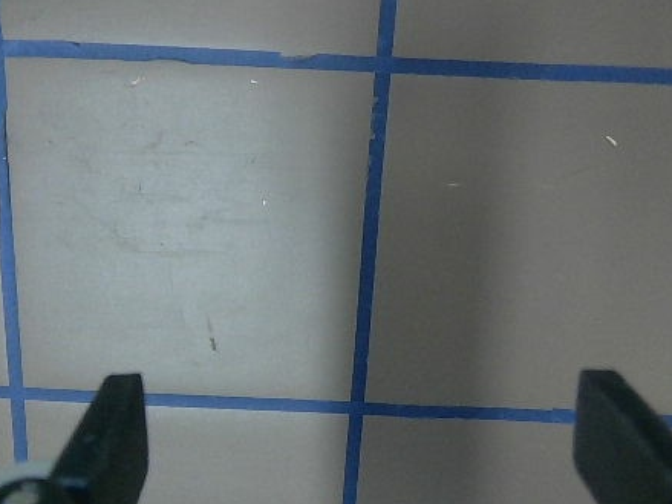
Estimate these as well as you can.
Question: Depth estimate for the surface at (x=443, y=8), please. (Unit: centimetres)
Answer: 43.0 cm, roughly.

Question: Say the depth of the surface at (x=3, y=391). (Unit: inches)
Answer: I'd say 19.9 in.

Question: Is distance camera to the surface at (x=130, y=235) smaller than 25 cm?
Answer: No

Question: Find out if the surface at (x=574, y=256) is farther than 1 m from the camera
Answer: No

